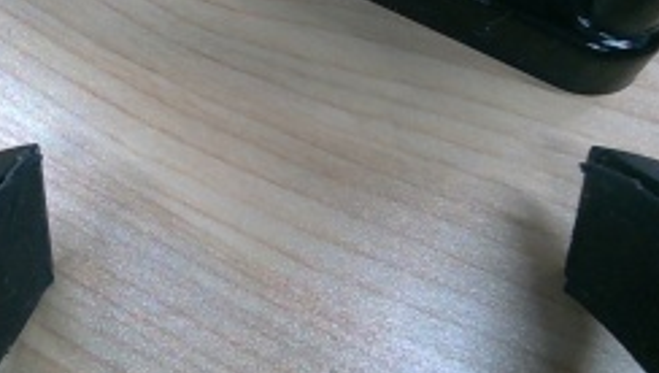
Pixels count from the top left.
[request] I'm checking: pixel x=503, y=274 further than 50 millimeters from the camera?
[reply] Yes.
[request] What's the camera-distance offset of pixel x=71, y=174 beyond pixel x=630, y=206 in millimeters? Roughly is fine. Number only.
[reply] 23
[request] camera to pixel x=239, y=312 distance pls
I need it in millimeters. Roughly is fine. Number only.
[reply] 97
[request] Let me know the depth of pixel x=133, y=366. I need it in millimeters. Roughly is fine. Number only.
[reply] 92
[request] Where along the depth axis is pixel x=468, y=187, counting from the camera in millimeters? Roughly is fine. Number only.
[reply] 110
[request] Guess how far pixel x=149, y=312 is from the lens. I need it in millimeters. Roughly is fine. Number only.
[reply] 96
